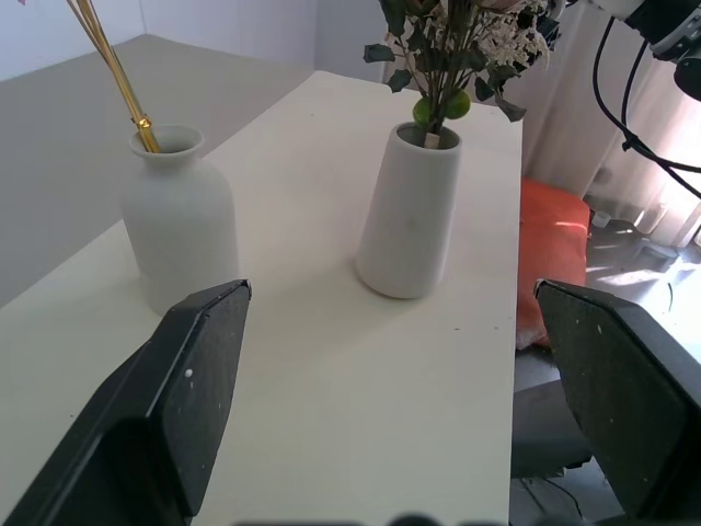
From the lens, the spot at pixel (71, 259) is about 383 mm away.
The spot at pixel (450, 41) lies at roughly 294 mm from the camera.
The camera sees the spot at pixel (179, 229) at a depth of 281 mm.
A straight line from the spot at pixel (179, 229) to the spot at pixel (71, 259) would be 173 mm long.
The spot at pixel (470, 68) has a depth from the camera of 301 mm.
